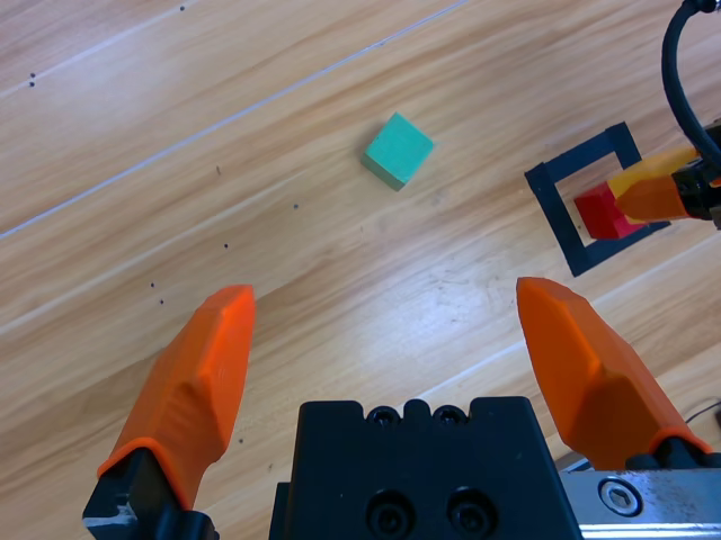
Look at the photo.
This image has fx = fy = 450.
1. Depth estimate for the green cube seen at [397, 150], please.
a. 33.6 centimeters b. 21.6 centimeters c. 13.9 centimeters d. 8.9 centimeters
a
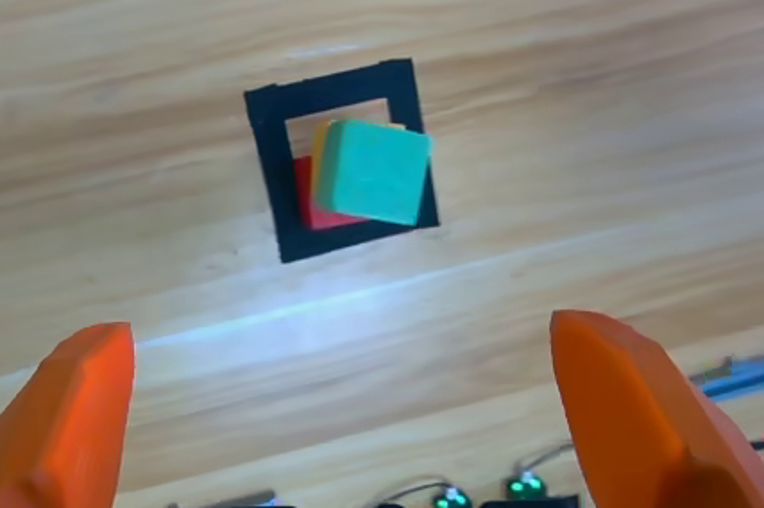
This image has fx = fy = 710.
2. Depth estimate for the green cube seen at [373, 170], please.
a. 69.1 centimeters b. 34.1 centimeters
b
